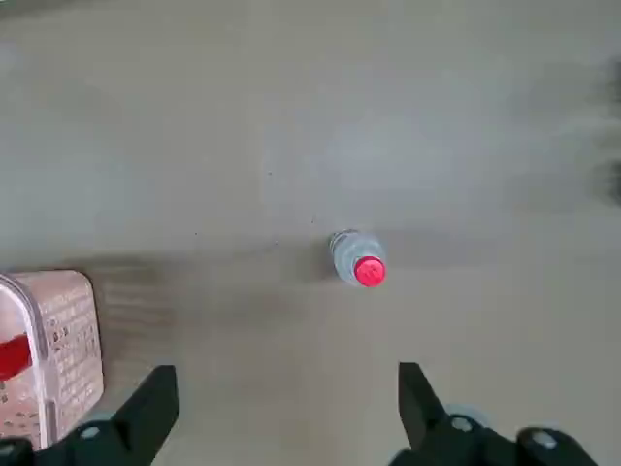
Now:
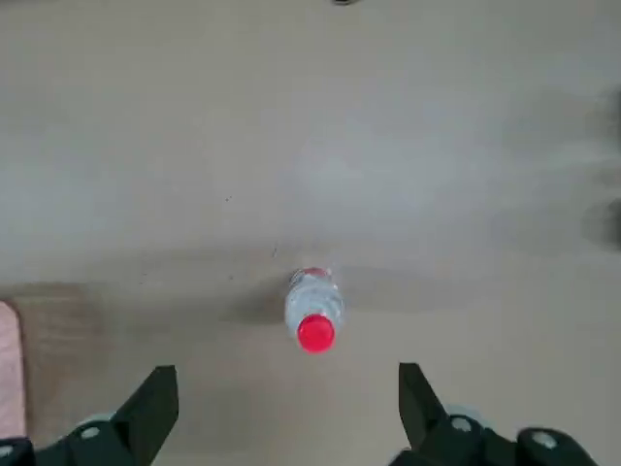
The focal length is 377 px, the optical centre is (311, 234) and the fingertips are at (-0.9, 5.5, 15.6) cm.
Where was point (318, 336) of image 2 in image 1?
[373, 273]
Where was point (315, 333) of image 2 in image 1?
[371, 270]
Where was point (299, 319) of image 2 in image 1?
[353, 261]
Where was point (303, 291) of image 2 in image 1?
[352, 241]
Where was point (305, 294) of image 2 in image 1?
[354, 242]
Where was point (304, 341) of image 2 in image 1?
[361, 277]
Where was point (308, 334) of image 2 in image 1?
[364, 271]
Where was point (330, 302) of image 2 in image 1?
[377, 249]
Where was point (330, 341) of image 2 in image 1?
[382, 278]
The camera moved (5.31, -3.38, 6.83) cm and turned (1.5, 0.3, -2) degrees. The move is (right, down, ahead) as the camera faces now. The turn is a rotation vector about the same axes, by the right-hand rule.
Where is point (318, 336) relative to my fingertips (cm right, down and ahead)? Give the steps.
In image 1: (373, 273)
Lens distortion: small
With the camera's turn undone = (373, 273) rotated by (-1.5, -0.3, 2) degrees = (370, 285)
Parallax in x = 370 - 318 = 52 px
Pixels from centre = 370 - 311 = 59 px
Depth = (focal length * move right - pixels from centre * move ahead) / parallax = (377 * 5.31 - 59 * 6.83) / 52 = (2001.87 - 402.97) / 52 = 1598.9 / 52 = 30.7 cm
Right of the camera = (x - centre x) * depth / focal length = (318 - 311) * 30.7 / 377 = 0.6 cm
Down from the camera = (y - centre y) * depth / focal length = (336 - 234) * 30.7 / 377 = 8.3 cm
Offset = (right, down, depth) - fingertips = (0.6, 8.3, 30.7) - (-0.9, 5.5, 15.6) = (1.5, 2.8, 15.1) cm
Between the fingers? no
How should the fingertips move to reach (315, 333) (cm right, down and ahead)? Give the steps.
In image 1: (371, 270)
Lens distortion: small
With the camera's turn undone = (371, 270) rotated by (-1.5, -0.3, 2) degrees = (368, 282)
Parallax in x = 368 - 315 = 53 px
Pixels from centre = 368 - 311 = 57 px
Depth = (focal length * move right - pixels from centre * move ahead) / parallax = (377 * 5.31 - 57 * 6.83) / 53 = (2001.87 - 389.31) / 53 = 1612.56 / 53 = 30.4 cm
Right of the camera = (x - centre x) * depth / focal length = (315 - 311) * 30.4 / 377 = 0.3 cm
Down from the camera = (y - centre y) * depth / focal length = (333 - 234) * 30.4 / 377 = 8.0 cm
Offset = (right, down, depth) - fingertips = (0.3, 8.0, 30.4) - (-0.9, 5.5, 15.6) = (1.2, 2.5, 14.8) cm
Between the fingers? no
